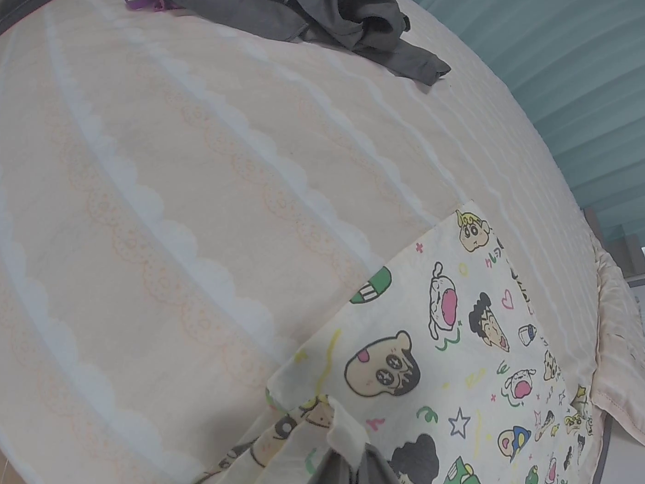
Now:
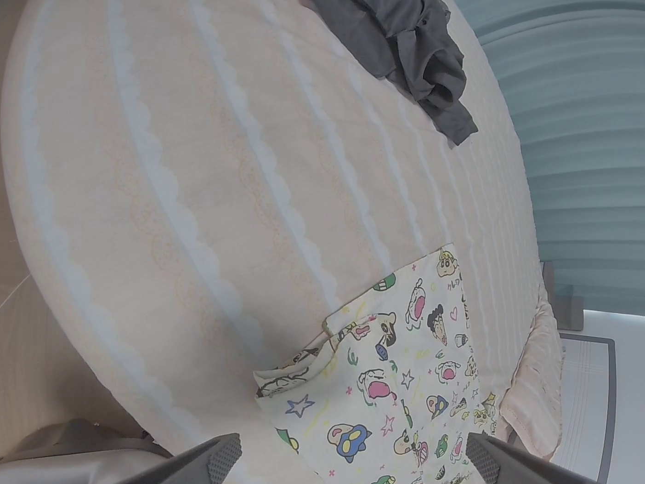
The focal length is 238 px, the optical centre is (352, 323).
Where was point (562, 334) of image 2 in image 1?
[630, 283]
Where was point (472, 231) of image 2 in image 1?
[494, 183]
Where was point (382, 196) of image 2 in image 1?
[330, 158]
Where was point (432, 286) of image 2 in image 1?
[462, 269]
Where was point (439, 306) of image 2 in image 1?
[482, 295]
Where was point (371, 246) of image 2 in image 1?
[329, 233]
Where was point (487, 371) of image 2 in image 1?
[569, 361]
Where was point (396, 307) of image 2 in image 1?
[406, 320]
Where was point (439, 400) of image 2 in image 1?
[516, 432]
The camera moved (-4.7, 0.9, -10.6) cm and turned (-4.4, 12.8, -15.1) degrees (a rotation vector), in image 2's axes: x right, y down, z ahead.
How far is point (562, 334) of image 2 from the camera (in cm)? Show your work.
In image 1: (630, 283)
Lens distortion: too large to triangulate
Depth by eye ≈ 116.6 cm
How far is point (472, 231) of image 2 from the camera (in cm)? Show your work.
In image 1: (494, 183)
Lens distortion: too large to triangulate
Depth by eye ≈ 39.7 cm
